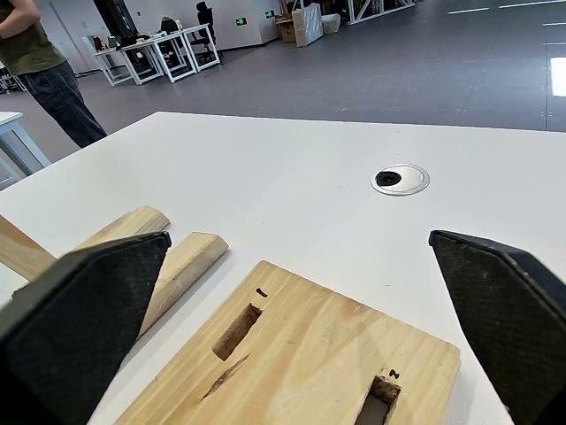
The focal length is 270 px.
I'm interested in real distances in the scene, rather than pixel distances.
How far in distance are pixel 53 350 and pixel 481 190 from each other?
0.295 meters

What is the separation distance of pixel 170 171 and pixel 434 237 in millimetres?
430

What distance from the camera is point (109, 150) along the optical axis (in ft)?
1.885

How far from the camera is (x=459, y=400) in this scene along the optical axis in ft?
0.453

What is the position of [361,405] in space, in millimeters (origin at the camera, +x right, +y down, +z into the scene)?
(31, 83, 124)

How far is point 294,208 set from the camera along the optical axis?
29.0 cm

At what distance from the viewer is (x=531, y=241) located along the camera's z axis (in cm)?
19.6

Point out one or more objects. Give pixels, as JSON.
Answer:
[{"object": "small green lit sign", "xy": [240, 20]}]

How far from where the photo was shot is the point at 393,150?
1.076 feet

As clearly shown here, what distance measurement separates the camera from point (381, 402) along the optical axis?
0.446 feet

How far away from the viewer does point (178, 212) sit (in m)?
0.335

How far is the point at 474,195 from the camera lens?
24.3 centimetres

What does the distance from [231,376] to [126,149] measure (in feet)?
1.875

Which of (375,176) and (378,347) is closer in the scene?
(378,347)

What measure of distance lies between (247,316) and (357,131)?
0.307 metres

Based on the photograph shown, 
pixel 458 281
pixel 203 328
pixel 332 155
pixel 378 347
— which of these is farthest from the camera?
pixel 332 155

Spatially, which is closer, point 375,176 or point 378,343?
point 378,343

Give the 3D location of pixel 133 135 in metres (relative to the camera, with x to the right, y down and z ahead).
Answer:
(-0.369, -0.203, 0.617)
